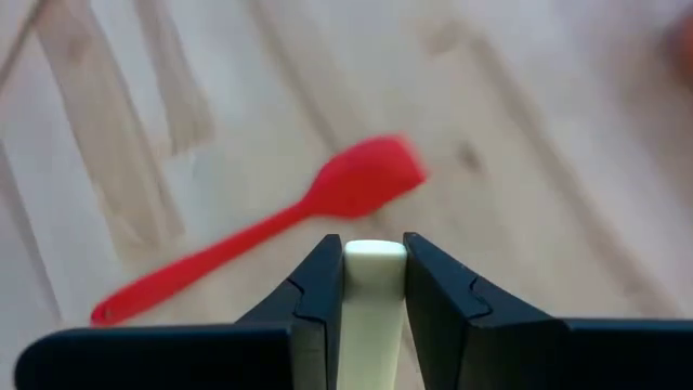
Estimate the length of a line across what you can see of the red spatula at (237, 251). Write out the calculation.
True size: about 19.9 cm
Edges: (121, 321), (412, 149)
Apparent size = sqrt((412 - 121)^2 + (321 - 149)^2) = 338 px
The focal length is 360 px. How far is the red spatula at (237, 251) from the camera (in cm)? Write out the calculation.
Depth = focal length * true size / apparent size = 360 * 19.9 / 338 = 21.2 cm
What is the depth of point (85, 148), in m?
0.225
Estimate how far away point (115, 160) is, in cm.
22.3
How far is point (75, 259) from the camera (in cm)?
21.4
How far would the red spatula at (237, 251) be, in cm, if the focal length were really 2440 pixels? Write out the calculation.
Depth = focal length * true size / apparent size = 2440 * 19.9 / 338 = 143.7 cm
